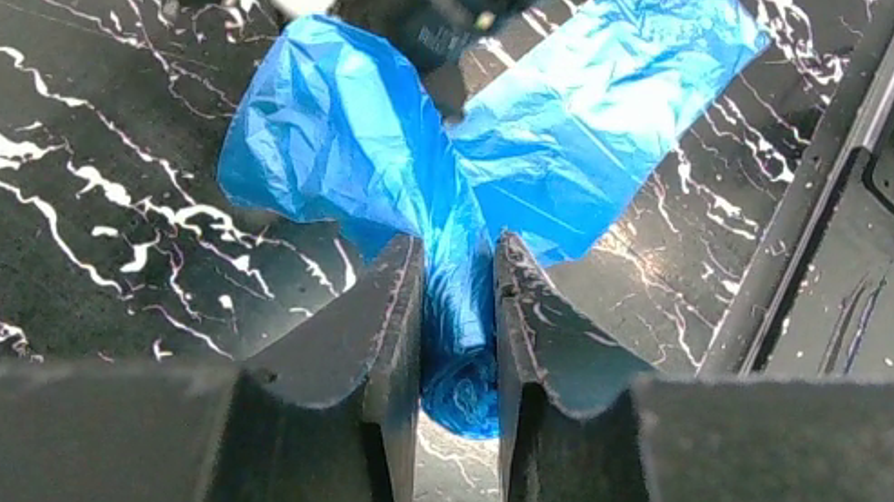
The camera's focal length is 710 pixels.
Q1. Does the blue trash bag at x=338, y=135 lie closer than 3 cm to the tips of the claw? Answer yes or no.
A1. no

